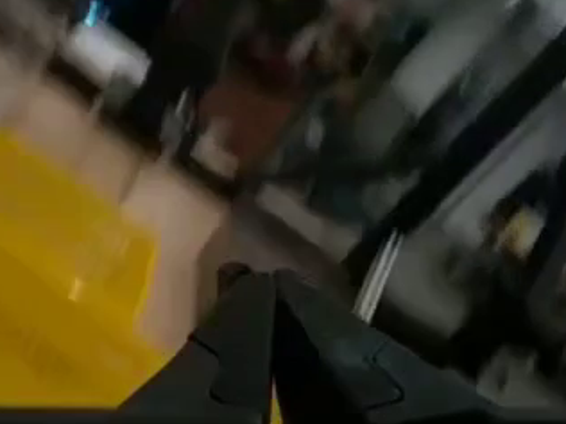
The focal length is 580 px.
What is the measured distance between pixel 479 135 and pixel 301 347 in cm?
70.2

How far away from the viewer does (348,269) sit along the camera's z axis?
31.18 inches

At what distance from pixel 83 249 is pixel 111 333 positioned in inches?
4.63

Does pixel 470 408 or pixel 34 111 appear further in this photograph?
pixel 34 111

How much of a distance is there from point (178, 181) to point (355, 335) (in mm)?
658

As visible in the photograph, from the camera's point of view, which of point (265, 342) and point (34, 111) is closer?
point (265, 342)

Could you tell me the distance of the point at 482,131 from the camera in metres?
0.732

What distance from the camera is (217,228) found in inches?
27.20

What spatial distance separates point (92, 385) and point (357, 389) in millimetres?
306

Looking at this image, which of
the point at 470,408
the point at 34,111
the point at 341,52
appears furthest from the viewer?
the point at 34,111

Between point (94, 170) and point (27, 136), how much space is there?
7.6cm

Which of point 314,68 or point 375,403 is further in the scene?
point 314,68

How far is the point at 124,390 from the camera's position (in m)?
0.334

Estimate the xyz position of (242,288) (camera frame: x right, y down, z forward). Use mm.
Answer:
(-7, 12, 93)

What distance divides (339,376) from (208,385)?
0.61 inches

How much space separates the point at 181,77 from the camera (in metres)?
0.690

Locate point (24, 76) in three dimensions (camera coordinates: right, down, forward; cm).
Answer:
(-29.8, -15.7, 63.5)

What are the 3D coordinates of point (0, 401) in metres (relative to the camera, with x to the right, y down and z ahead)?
(-0.150, 0.101, 0.296)

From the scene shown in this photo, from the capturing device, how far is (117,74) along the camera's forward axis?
71.4 centimetres

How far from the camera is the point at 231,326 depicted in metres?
0.078

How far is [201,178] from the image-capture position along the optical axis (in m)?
0.760

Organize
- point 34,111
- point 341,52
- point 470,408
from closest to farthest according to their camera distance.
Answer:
point 470,408 < point 341,52 < point 34,111

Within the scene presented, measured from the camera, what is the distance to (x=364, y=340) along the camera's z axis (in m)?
0.076
